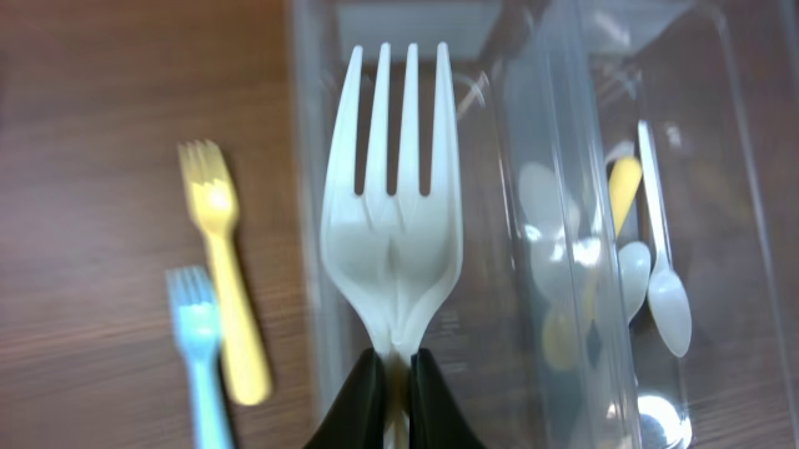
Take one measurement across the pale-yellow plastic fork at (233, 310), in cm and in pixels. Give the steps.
Real size ≈ 16.7 cm
Endpoints: (200, 141), (252, 404)
Size in the image = √((252 − 200)² + (404 − 141)²) = 268 px
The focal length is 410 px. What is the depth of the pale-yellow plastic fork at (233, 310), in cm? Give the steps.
Depth = focal length × real size ÷ size in the image = 410 × 16.7 ÷ 268 = 25.5 cm
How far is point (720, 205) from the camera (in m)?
0.317
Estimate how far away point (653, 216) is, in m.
0.298
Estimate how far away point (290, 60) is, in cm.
27.5
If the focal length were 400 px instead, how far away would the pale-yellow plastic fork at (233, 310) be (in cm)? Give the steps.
Depth = focal length × real size ÷ size in the image = 400 × 16.7 ÷ 268 = 24.9 cm
